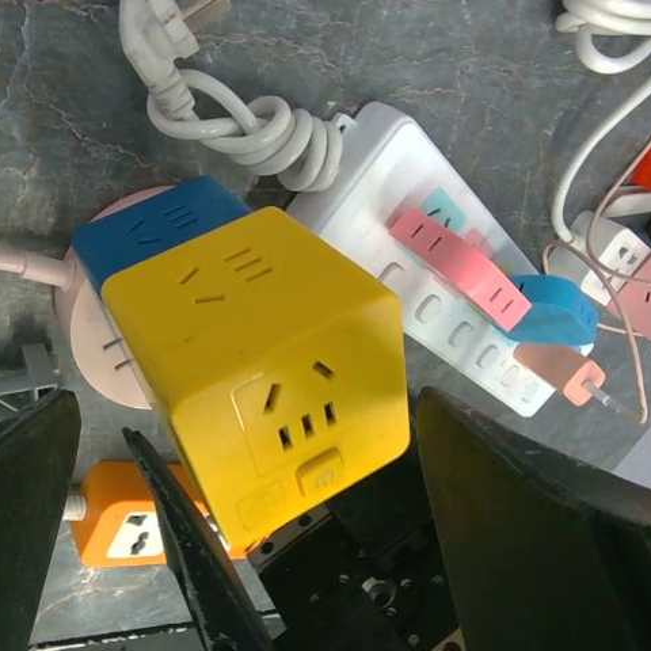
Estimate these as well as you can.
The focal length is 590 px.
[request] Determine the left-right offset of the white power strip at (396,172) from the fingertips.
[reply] right 2.7 inches
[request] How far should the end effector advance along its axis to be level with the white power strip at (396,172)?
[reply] roughly 5.6 inches
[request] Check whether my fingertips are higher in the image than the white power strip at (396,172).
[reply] no
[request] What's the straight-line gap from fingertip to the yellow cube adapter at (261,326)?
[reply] roughly 1.0 inches
